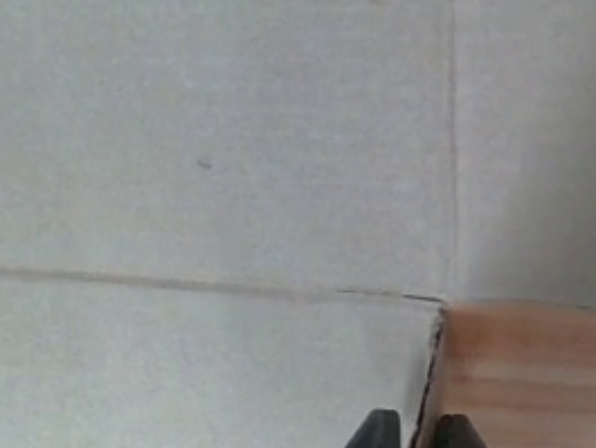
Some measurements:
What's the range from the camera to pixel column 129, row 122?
0.16 m.
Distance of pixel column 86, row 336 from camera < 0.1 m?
No.
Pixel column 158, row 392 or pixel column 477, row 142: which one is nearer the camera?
Pixel column 477, row 142.
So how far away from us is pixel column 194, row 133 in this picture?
0.15 m.
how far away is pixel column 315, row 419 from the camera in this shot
0.17 m.
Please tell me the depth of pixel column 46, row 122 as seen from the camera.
0.16 m.
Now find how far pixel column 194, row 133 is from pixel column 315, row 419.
0.06 m.
